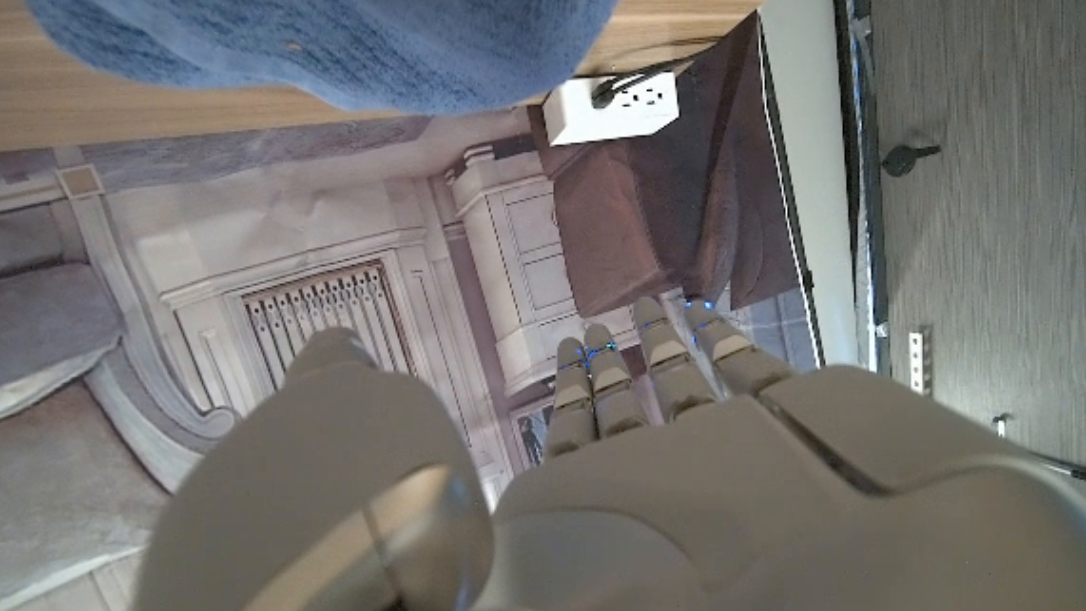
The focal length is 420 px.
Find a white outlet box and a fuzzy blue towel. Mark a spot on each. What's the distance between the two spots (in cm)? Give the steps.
White outlet box: pixel (643, 107), depth ≈ 46.7 cm
Fuzzy blue towel: pixel (310, 25), depth ≈ 15.0 cm
Gap in the image plane ≈ 21.4 cm
Depth gap = 46.7 − 15.0 = 31.7 cm
Distance = √(gap in the image plane² + depth gap²) = √(21.4² + 31.7²) = 38.2 cm
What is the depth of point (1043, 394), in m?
1.30
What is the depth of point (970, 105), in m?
1.25
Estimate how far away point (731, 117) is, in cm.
57.9
